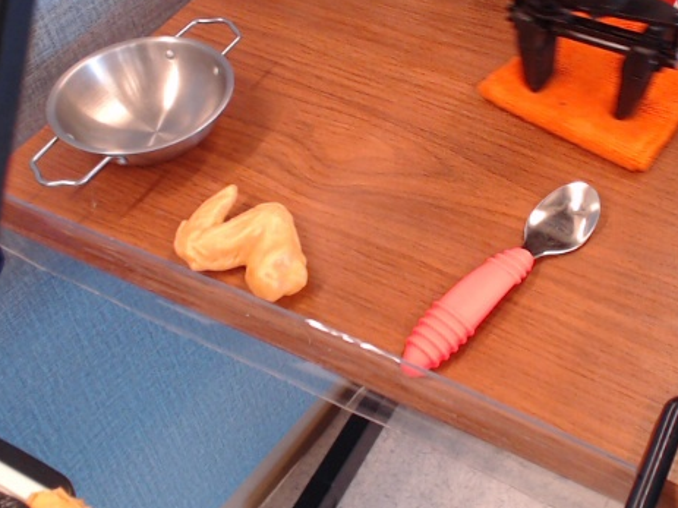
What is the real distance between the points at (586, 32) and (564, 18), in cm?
1.5
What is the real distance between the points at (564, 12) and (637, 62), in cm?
5.5
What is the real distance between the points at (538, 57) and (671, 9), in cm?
8.1
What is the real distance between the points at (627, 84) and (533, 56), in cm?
5.7
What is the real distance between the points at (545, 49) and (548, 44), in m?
0.004
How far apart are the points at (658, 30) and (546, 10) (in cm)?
6.6
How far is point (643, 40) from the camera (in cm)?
46.7
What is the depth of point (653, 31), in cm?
46.7
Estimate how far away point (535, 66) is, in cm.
50.9
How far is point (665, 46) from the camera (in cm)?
46.9
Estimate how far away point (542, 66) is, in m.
0.516
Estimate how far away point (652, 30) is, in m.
0.468
